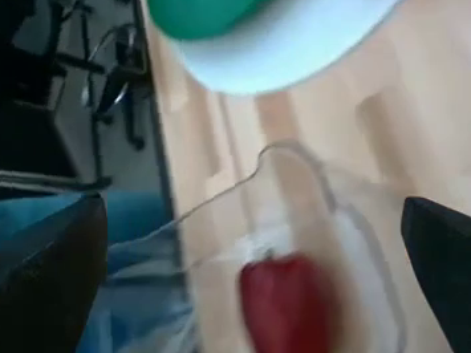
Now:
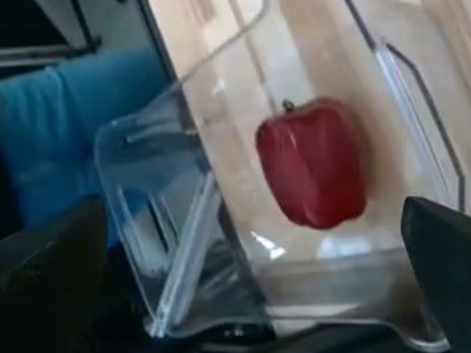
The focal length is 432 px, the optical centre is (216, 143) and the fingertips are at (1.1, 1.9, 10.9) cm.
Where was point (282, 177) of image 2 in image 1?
[258, 317]
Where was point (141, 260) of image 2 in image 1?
out of view
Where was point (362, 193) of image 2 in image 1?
[327, 346]
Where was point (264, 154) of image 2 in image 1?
[244, 293]
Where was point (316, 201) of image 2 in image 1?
[286, 346]
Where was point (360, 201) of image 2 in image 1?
out of view
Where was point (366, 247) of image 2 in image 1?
out of view
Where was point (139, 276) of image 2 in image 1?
out of view
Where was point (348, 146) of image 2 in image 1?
[317, 299]
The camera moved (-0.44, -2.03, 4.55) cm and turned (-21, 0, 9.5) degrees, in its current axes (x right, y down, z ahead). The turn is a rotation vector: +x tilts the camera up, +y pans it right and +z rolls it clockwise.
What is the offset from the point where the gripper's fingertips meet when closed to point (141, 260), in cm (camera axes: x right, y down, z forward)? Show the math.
In image 1: out of view, so can't triangulate
Depth ≈ 34.2 cm
Right of the camera ≈ -6.0 cm
Down from the camera ≈ 9.4 cm
From the fingertips = (right, down, depth) - fingertips = (-6.0, 9.4, 34.2) - (1.1, 1.9, 10.9) = (-7.1, 7.5, 23.3) cm
Would the fingertips close on that exact spot? no
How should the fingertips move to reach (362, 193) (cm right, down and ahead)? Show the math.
In image 1: (327, 346)
Lens distortion: small
Corrected for the turn = (327, 346) rotated by (21, 0, -9.5) degrees = (334, 157)
Shift in y = 157 - 193 = -36 px
Pixels from centre = 157 - 143 = 14 px
Depth = (focal length * move down - pixels from centre * move ahead) / shift = (432 * (-2.03) - 14 * 4.55) / (-36) = (-876.96 - 63.7) / (-36) = -940.66 / (-36) = 26.1 cm
Right of the camera = (x - centre x) * depth / focal length = (362 - 216) * 26.1 / 432 = 8.8 cm
Down from the camera = (y - centre y) * depth / focal length = (193 - 143) * 26.1 / 432 = 3.0 cm
From the fingertips = (right, down, depth) - fingertips = (8.8, 3.0, 26.1) - (1.1, 1.9, 10.9) = (7.7, 1.1, 15.2) cm
Would the fingertips close on that exact spot? no
